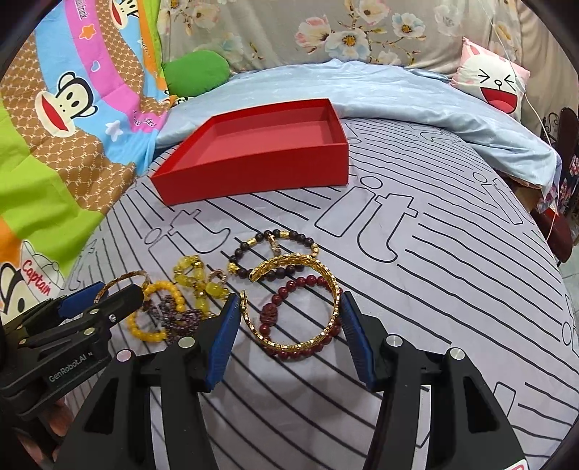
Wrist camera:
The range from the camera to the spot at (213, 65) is 0.785 m.
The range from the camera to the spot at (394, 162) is 0.260 m.
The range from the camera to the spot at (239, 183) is 0.241 m.
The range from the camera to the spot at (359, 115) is 0.370 m.
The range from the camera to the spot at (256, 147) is 0.343 m.
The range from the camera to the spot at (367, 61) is 0.809 m.
